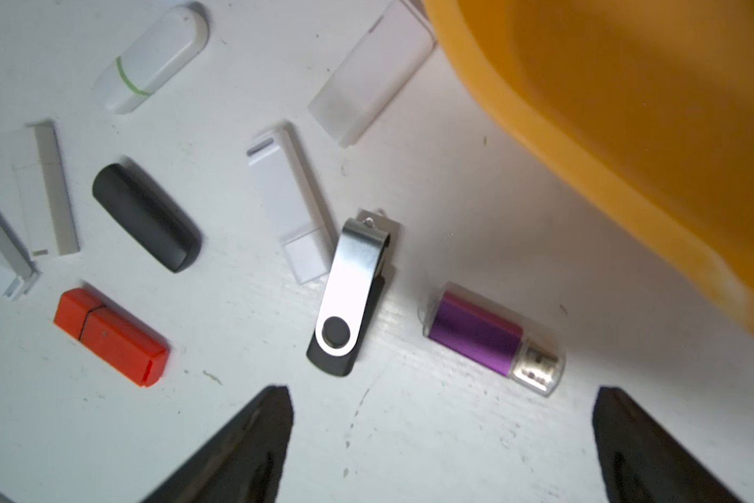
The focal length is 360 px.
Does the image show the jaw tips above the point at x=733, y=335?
No.

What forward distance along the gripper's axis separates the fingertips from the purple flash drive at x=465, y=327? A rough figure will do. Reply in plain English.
3 cm in the pointing direction.

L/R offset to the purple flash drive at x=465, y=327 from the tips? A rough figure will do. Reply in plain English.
1 cm right, more or less.

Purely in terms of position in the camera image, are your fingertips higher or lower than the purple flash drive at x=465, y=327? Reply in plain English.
In the camera image, the fingertips appear lower than the purple flash drive at x=465, y=327.

